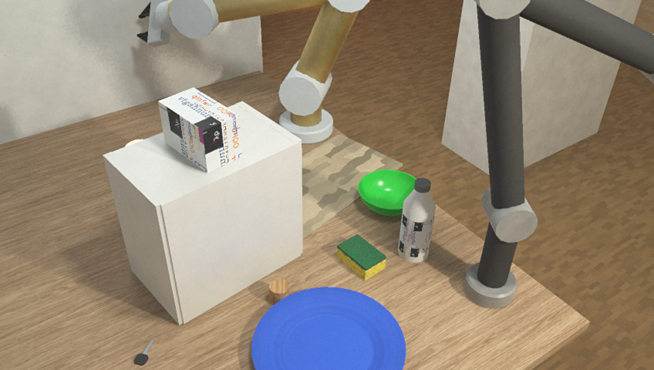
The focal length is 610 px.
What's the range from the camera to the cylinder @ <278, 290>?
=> 109.9 cm
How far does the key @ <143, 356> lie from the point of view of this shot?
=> 101.8 cm
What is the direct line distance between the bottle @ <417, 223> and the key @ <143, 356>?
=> 54.1 cm
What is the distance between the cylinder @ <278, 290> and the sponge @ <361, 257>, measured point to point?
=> 17.8 cm
